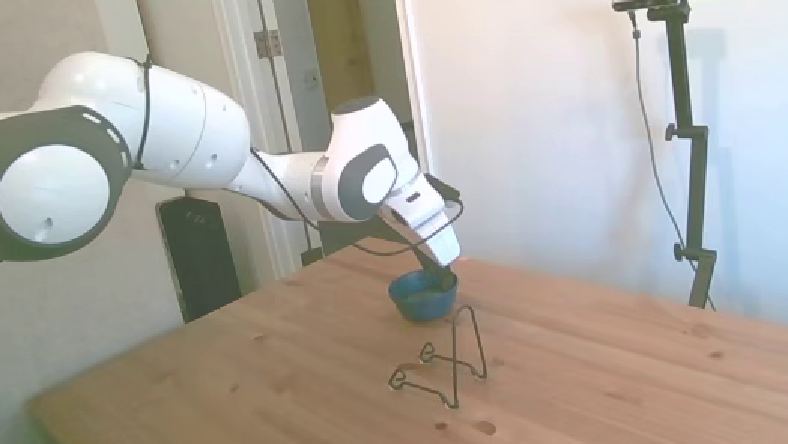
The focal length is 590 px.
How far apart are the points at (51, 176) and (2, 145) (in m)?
0.034
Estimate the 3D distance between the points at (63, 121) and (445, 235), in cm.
51.2
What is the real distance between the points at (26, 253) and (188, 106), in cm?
18.9
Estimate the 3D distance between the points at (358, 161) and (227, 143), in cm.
20.2
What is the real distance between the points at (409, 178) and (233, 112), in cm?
30.9
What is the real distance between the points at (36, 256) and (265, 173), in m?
0.373
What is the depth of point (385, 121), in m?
0.811
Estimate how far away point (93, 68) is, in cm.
49.4
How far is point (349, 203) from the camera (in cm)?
74.7
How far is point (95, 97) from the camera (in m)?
0.486
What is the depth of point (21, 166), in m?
0.392
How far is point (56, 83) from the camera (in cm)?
48.9
